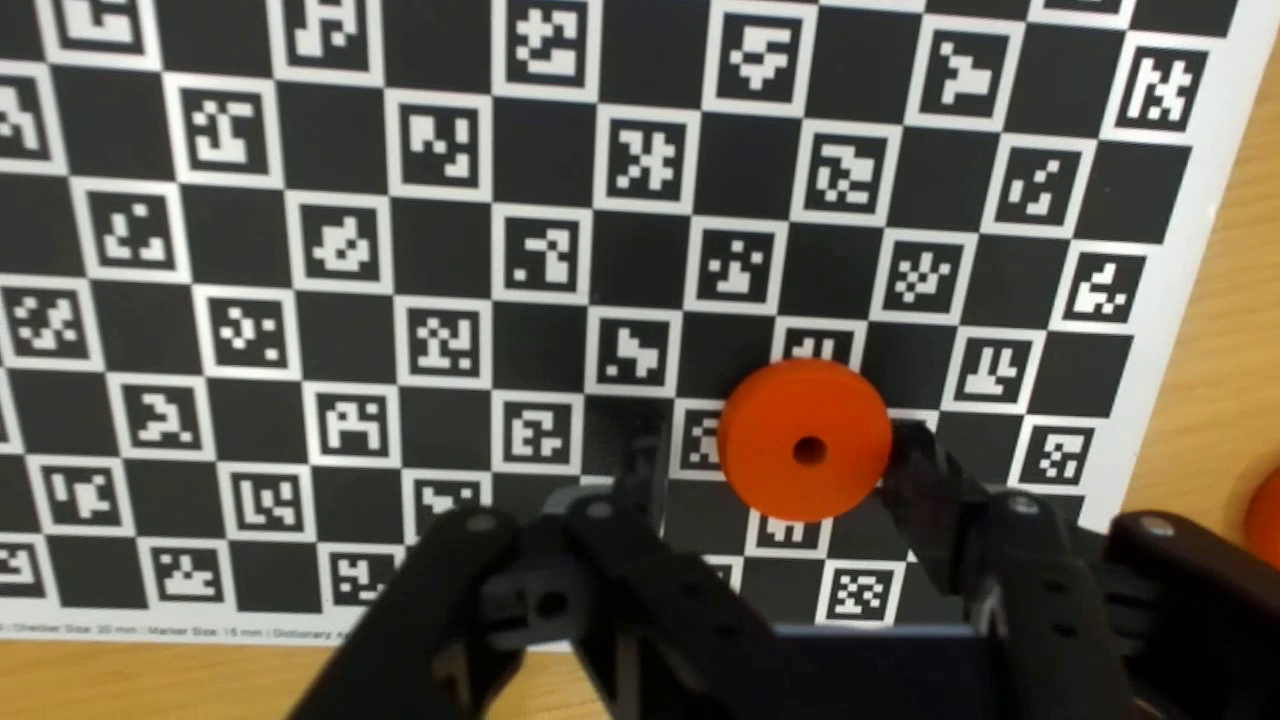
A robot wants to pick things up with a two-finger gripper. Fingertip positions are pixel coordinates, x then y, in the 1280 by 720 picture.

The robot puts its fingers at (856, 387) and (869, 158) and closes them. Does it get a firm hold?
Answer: No

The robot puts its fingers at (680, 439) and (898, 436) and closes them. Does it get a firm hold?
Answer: Yes

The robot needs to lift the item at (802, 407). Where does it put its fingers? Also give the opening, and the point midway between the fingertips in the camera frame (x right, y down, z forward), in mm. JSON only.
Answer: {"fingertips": [[665, 428], [911, 435]], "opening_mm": 55, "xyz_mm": [33, 15, 163]}

